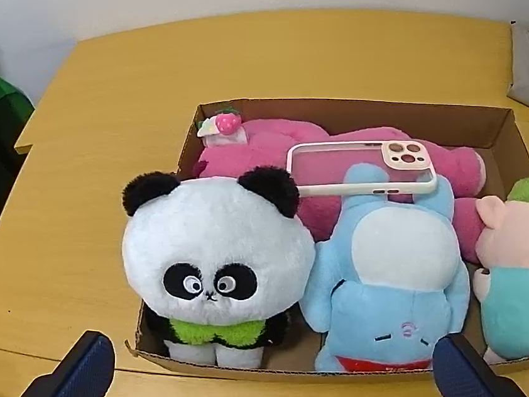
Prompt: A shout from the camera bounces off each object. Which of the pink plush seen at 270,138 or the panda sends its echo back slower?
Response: The pink plush

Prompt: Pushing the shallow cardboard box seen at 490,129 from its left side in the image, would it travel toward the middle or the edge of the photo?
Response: The edge

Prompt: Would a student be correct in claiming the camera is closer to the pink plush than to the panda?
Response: No

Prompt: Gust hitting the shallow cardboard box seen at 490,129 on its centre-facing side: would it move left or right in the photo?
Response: Right

